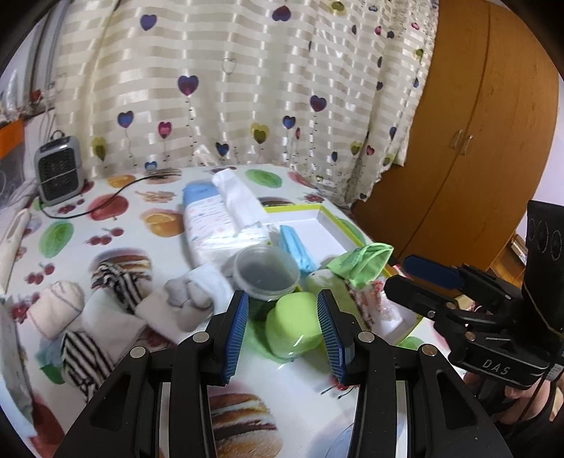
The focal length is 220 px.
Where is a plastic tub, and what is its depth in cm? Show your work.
Pixel: (267, 272)
Edges: (234, 268), (299, 277)
Span in the image = √((299 - 234)² + (277 - 268)²) = 66 px
Real span ≈ 6.7 cm
Depth = focal length × real span / span in the image = 220 × 6.7 / 66 = 22.3 cm
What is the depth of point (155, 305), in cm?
19.3
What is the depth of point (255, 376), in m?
0.184
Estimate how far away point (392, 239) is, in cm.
102.0
